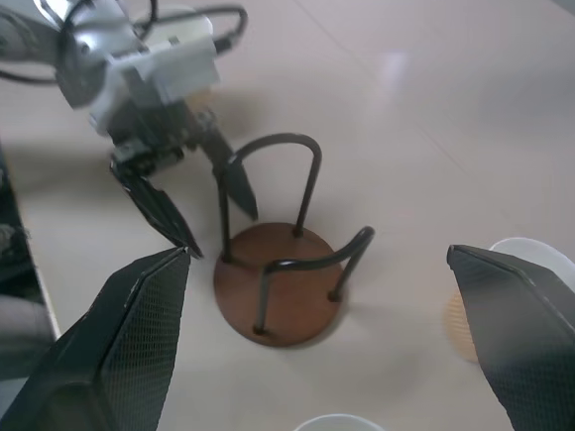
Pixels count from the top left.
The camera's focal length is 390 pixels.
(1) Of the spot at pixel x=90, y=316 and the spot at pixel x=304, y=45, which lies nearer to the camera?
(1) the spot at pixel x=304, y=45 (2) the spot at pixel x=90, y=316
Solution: (2)
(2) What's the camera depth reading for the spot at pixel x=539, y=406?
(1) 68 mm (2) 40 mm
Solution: (1)
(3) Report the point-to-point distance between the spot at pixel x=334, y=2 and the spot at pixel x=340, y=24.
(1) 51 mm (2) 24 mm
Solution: (1)
